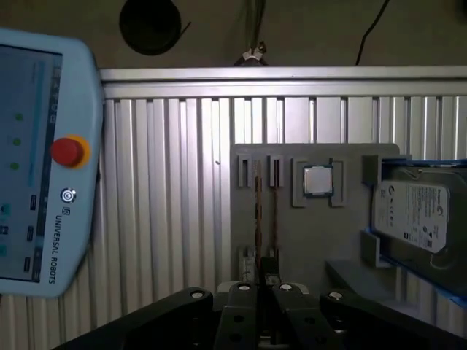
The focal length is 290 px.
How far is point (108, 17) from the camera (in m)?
1.158
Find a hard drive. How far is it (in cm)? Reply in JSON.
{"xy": [412, 216], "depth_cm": 27.3}
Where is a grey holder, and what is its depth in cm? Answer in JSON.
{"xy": [320, 233], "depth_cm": 35.3}
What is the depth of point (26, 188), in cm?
32.3
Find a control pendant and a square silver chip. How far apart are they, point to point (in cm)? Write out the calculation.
Control pendant: at (43, 161), depth ≈ 32.1 cm
Square silver chip: at (317, 180), depth ≈ 33.8 cm
Difference across the image ≈ 31.3 cm
Depth difference = 33.8 - 32.1 = 1.7 cm
Straight-line distance = √(difference across the image² + depth difference²) = √(31.3² + 1.7²) = 31.3 cm
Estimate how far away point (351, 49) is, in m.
1.170
